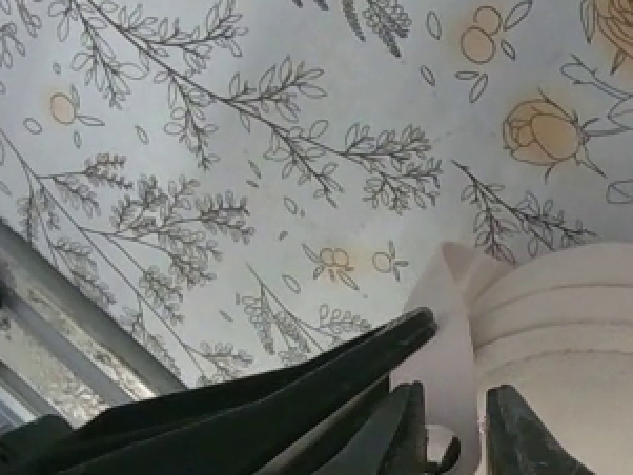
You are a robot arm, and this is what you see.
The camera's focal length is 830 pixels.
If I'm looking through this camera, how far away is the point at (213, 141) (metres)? 0.242 m
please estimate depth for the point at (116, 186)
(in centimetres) 26.3 cm
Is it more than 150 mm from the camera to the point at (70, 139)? Yes
